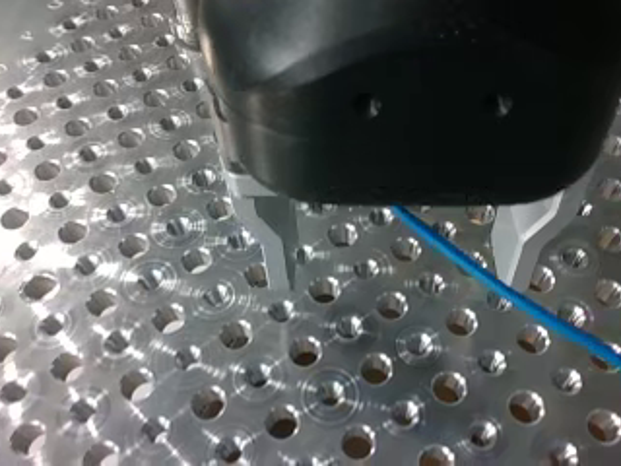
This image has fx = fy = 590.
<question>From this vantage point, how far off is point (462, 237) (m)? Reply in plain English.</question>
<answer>Relative to the camera, point (462, 237) sits at a depth of 0.180 m.</answer>
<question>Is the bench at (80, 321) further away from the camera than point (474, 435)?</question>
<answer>yes</answer>
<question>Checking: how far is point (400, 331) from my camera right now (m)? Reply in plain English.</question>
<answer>Point (400, 331) lies at roughly 0.164 m from the camera.</answer>
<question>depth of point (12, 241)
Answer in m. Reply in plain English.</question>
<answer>The camera is separated from point (12, 241) by 0.188 m.</answer>
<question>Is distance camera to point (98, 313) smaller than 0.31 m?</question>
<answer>yes</answer>
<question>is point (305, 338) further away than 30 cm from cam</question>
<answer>no</answer>
